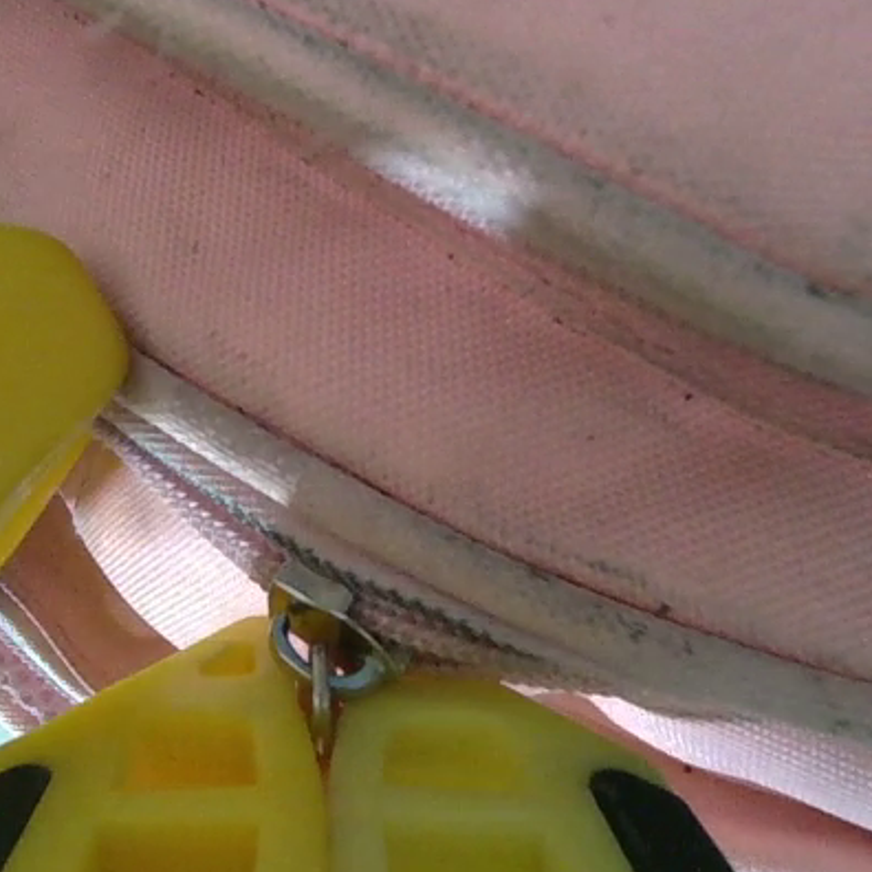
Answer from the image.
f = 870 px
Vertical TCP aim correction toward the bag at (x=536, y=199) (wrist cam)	Up
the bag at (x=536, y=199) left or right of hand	Right
